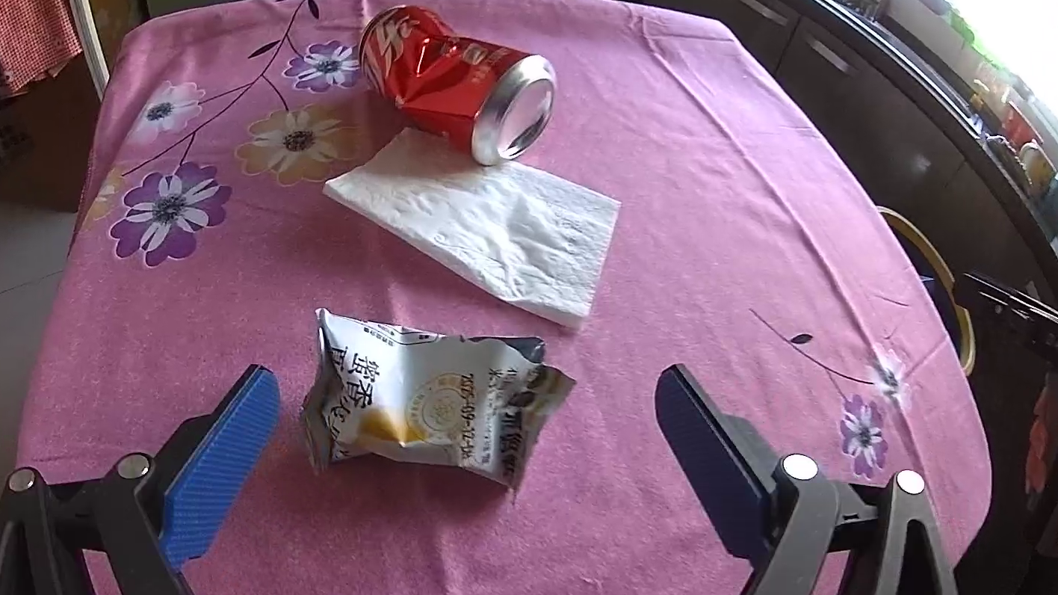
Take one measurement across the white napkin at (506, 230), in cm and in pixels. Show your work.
True size ~ 12.6 cm
Endpoints: (354, 170), (601, 267)
Size in pixels = sqrt((601 - 354)**2 + (267 - 170)**2) = 265 px
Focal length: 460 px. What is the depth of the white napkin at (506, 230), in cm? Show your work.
Depth = focal length * true size / size in pixels = 460 * 12.6 / 265 = 21.9 cm
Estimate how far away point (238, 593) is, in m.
0.11
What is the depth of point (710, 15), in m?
0.80
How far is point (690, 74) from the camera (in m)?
0.37
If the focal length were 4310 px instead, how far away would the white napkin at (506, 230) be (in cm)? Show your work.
Depth = focal length * true size / size in pixels = 4310 * 12.6 / 265 = 204.9 cm
